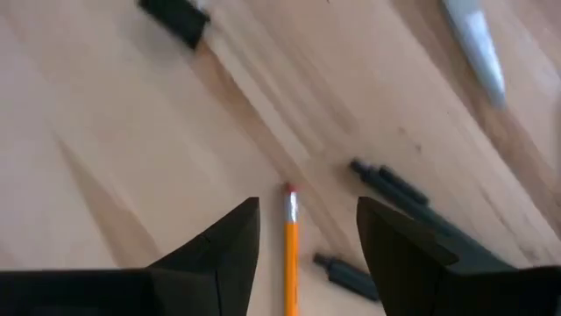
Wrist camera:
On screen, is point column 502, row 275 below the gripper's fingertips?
Yep
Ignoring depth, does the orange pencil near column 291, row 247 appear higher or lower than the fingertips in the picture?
Lower
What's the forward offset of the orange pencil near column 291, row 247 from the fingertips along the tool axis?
~0.028 metres
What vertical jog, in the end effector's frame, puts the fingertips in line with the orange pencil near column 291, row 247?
0.041 metres down
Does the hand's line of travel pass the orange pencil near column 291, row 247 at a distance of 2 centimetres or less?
Nope
